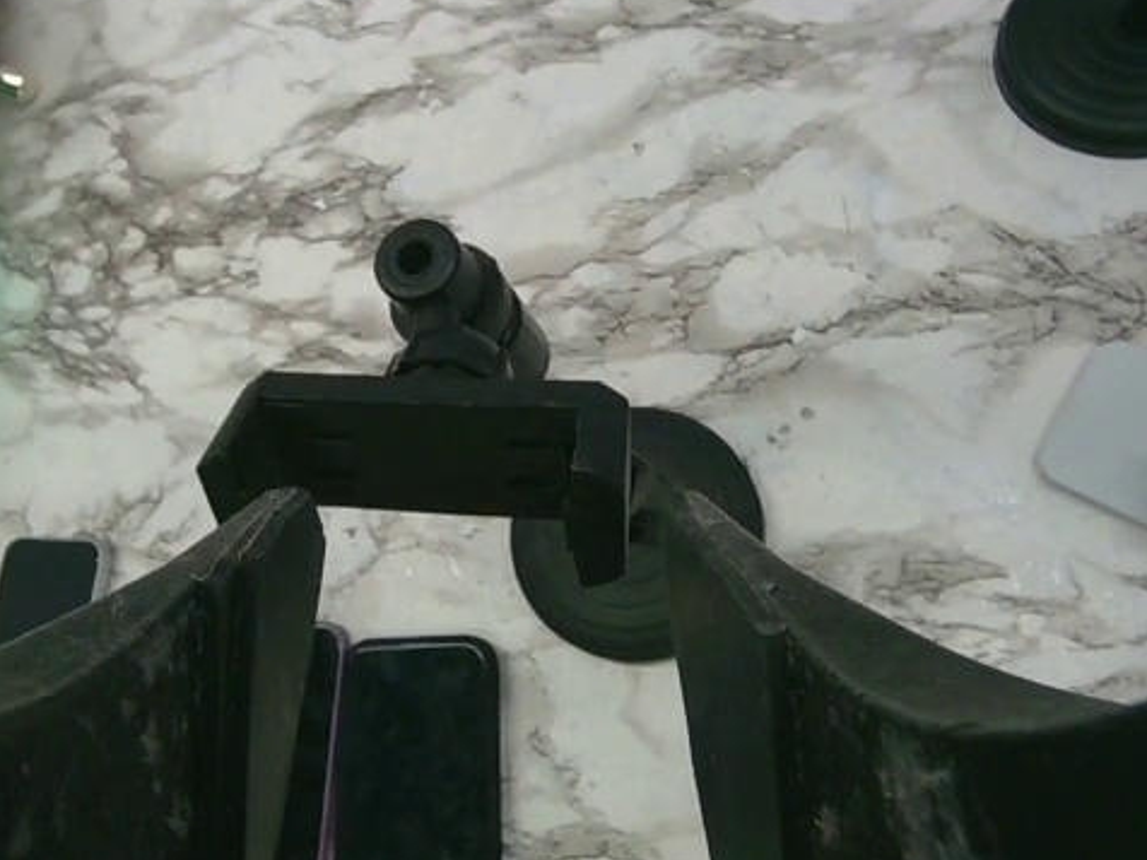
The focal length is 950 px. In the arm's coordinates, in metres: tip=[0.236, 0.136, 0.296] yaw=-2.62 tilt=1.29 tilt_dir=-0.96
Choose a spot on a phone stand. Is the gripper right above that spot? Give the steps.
Phone stand: pixel (1145, 39)
Where the gripper would land: (735, 688)
Error right in the picture ≈ 0.208 m
Error up in the picture ≈ 0.257 m
Picture right, in the arm's axes = (cos(yaw), sin(yaw)) = (cos(-2.62), sin(-2.62)) = (-0.867, -0.498)
Picture up, in the arm's axes = (-sin(yaw), cos(yaw)) = (0.498, -0.867)
Move = error right × picture right + error up × picture up = 0.208 × (-0.867, -0.498) + 0.257 × (0.498, -0.867) = (-0.052, -0.326) m
Goal = tip + move = (0.236, 0.136) + (-0.052, -0.326) = (0.184, -0.190) m
Distance to move = √((-0.052)² + (-0.326)²) = 0.330 m
Lined up (within 0.02 m)? 0.330 ≥ 0.02, so no
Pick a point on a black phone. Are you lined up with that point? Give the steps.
Black phone: pixel (51, 579)
Where the gripper would land: (735, 688)
Error right in the picture ≈ -0.358 m
Error up in the picture ≈ 0.072 m
Picture right, in the arm's axes = (cos(yaw), sin(yaw)) = (cos(-2.62), sin(-2.62)) = (-0.867, -0.498)
Picture up, in the arm's axes = (-sin(yaw), cos(yaw)) = (0.498, -0.867)
Move = error right × picture right + error up × picture up = -0.358 × (-0.867, -0.498) + 0.072 × (0.498, -0.867) = (0.346, 0.116) m
Goal = tip + move = (0.236, 0.136) + (0.346, 0.116) = (0.582, 0.252) m
Distance to move = √(0.346² + 0.116²) = 0.365 m
Lined up (within 0.02 m)? 0.365 ≥ 0.02, so no
